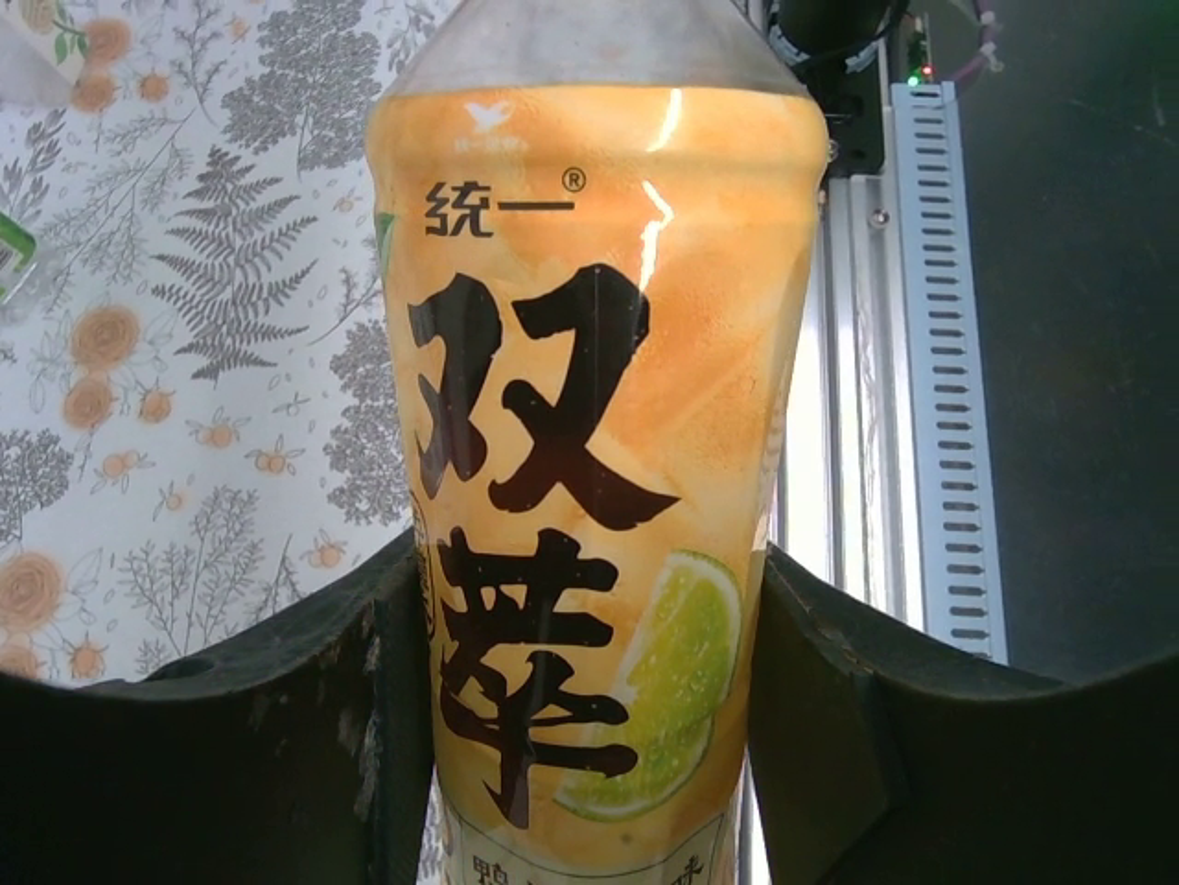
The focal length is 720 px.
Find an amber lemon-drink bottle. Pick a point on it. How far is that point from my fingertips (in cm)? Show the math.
Where the fingertips would meet: at (588, 535), depth ≈ 14.9 cm
Amber lemon-drink bottle: at (599, 166), depth ≈ 7.1 cm
Forward = object depth - fingertip depth = 7.1 - 14.9 = -7.8 cm
Right of the fingertips ≈ 0.0 cm
Down from the fingertips ≈ -4.6 cm
Total distance = sqrt(forward^2 + right^2 + down^2) = sqrt((-7.8)^2 + 0.0^2 + (-4.6)^2) = 9.1 cm
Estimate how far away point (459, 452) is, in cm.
8.7
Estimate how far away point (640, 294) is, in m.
0.076
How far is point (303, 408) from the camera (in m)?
0.404
